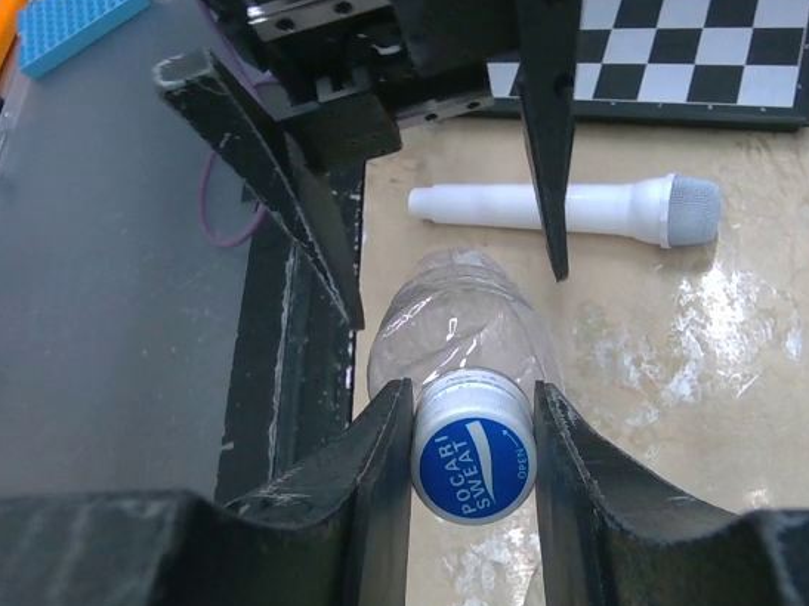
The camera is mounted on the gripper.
1. Approaching the white microphone to sweep it apart from the white cap near (475, 444): come at it from the right or left, in camera terms?
left
2. For someone standing opposite the camera and facing it, is the white cap near (475, 444) to their left or right of the white microphone?
right
3. Does reaching the white microphone with the camera take a longer move than reaching the white cap near (475, 444)?
yes
4. Would a stick that only spans the distance from the camera to the white microphone be long enough to touch the white cap near (475, 444) from the camera?
yes
